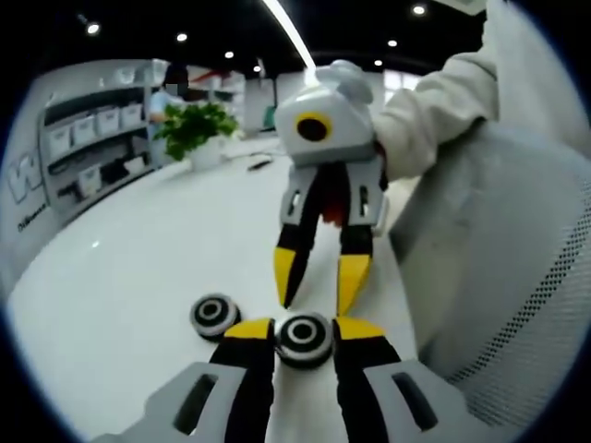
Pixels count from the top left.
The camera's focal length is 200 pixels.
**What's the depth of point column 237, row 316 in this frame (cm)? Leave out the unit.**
14.3

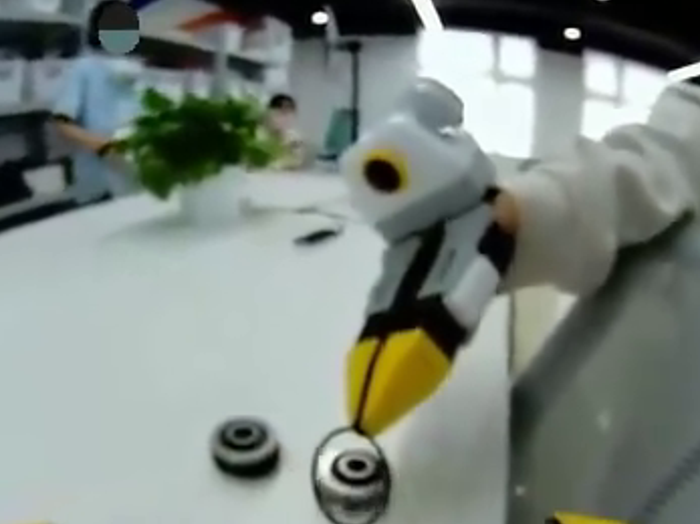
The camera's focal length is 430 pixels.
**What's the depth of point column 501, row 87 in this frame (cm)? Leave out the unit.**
460.4

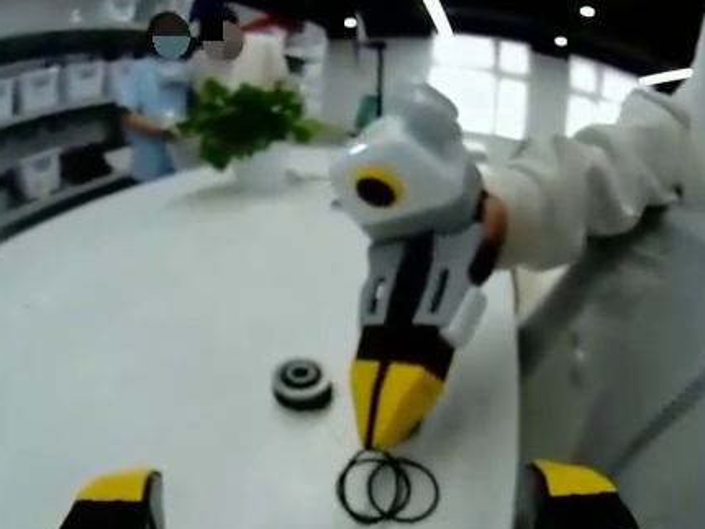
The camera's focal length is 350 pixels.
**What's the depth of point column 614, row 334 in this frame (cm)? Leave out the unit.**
21.5

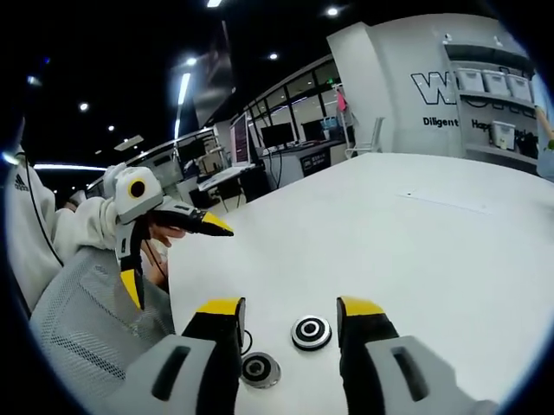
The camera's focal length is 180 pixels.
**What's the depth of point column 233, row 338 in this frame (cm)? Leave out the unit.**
7.0

